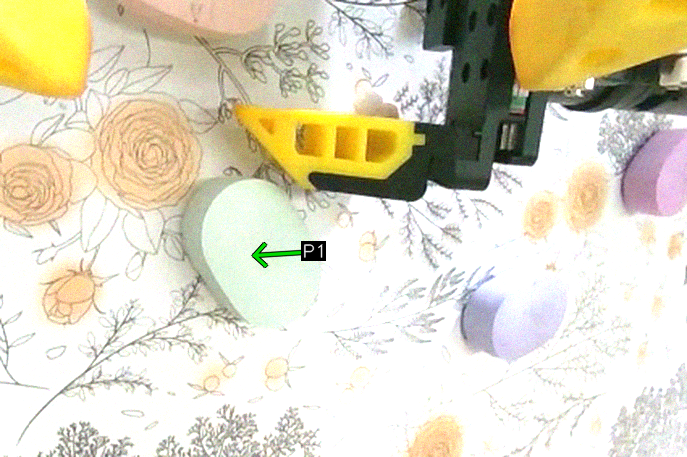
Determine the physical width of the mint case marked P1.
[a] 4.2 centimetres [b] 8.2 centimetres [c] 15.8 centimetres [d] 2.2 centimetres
a
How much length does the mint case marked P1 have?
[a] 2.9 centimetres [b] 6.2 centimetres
b
